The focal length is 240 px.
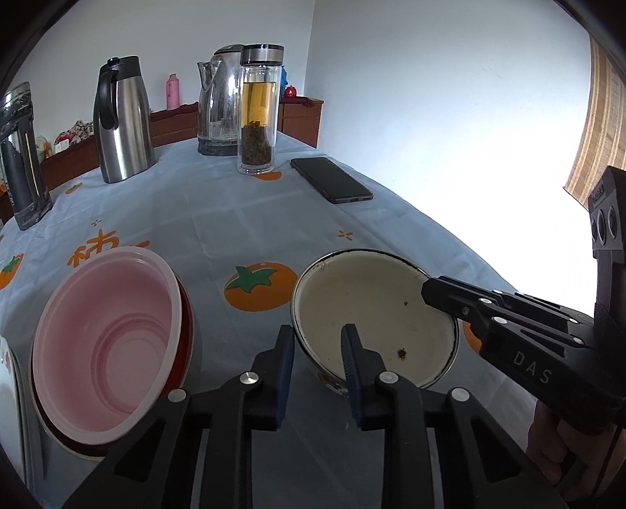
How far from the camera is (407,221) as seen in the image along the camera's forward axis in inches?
12.14

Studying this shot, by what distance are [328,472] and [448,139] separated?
1.57 meters

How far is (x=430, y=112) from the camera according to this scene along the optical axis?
3.753 feet

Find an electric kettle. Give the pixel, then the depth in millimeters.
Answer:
(217,101), 367 millimeters

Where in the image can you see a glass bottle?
(258, 109)

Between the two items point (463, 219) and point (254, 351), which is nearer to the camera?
point (254, 351)

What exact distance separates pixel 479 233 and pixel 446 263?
125.5 centimetres

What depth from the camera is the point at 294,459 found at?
0.11m

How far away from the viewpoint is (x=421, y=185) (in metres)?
1.44

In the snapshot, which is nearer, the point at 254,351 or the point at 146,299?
the point at 146,299

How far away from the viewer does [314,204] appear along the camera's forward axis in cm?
30.9

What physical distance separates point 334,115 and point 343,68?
19.28 inches

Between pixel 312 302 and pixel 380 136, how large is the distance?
1829mm

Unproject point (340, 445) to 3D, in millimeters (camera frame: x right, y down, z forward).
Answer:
(15, 105, 116)

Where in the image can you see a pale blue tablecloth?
(250, 219)

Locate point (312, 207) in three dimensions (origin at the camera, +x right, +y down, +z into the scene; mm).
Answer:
(-5, -80, 303)

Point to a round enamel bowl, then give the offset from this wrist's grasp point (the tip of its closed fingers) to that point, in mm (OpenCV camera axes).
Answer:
(375, 325), offset (41, 3, 26)

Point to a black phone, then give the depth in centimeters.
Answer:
[330, 180], 35.6 centimeters

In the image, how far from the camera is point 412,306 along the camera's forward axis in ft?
0.52

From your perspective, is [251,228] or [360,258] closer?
[360,258]

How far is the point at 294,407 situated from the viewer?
132mm

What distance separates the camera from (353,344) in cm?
10.1

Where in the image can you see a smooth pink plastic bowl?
[106,344]
